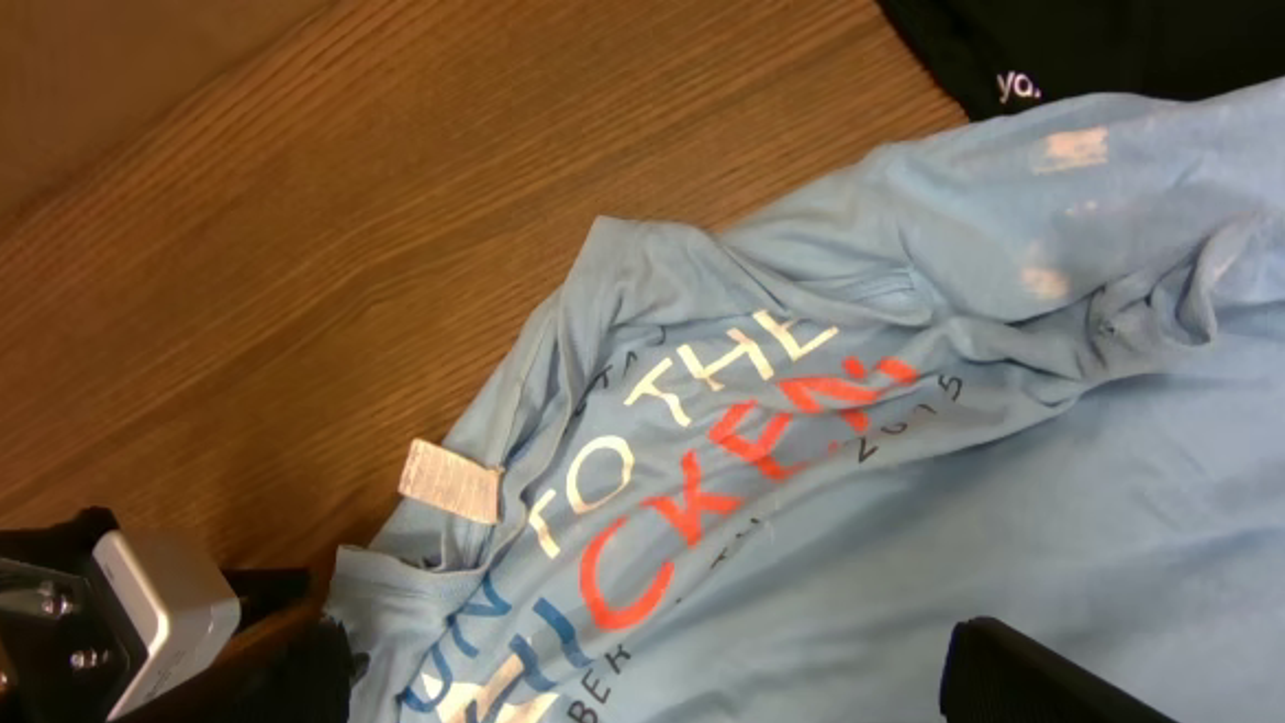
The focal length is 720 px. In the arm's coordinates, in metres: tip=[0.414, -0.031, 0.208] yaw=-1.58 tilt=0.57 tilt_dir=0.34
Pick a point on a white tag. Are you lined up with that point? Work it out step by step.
White tag: pixel (449, 482)
Where the gripper would land: (759, 526)
Gap right in the image ~ -0.138 m
Gap up in the image ~ 0.018 m
Image right, in the arm's axes = (cos(yaw), sin(yaw)) = (cos(-1.58), sin(-1.58)) = (-0.009, -1.000)
Image up, in the arm's axes = (-sin(yaw), cos(yaw)) = (1.000, -0.009)
Move = gap right * image right + gap up * image up = -0.138 * (-0.009, -1.000) + 0.018 * (1.000, -0.009) = (0.019, 0.138) m
Goal = tip + move = (0.414, -0.031) + (0.019, 0.138) = (0.433, 0.107) m
Distance to move = sqrt(0.019**2 + 0.138**2) = 0.139 m
Lined up (within 0.02 m)? 0.139 >= 0.02, so no
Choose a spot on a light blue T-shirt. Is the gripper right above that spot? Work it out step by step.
Light blue T-shirt: pixel (864, 420)
Where the gripper would land: (759, 526)
Gap right in the image ~ 0.045 m
Gap up in the image ~ 0.044 m
Image right, in the arm's axes = (cos(yaw), sin(yaw)) = (cos(-1.58), sin(-1.58)) = (-0.009, -1.000)
Image up, in the arm's axes = (-sin(yaw), cos(yaw)) = (1.000, -0.009)
Move = gap right * image right + gap up * image up = 0.045 * (-0.009, -1.000) + 0.044 * (1.000, -0.009) = (0.044, -0.045) m
Goal = tip + move = (0.414, -0.031) + (0.044, -0.045) = (0.458, -0.076) m
Distance to move = sqrt(0.044**2 + (-0.045)**2) = 0.063 m
Lined up (within 0.02 m)? 0.063 >= 0.02, so no
